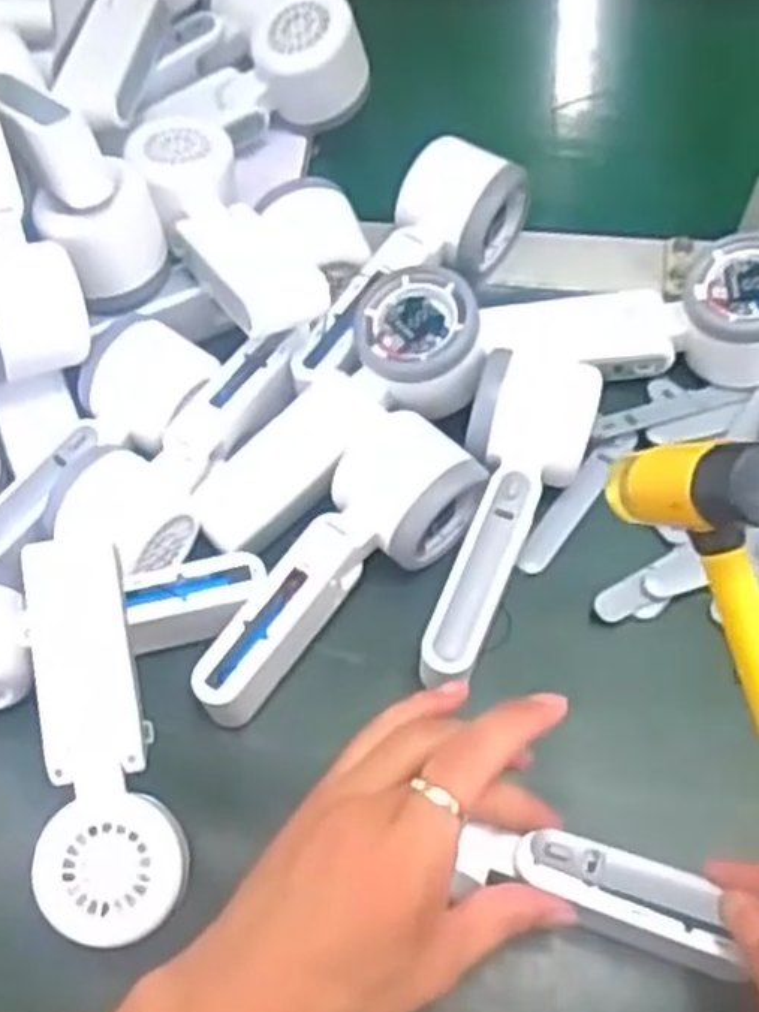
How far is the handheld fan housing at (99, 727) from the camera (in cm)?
43.3
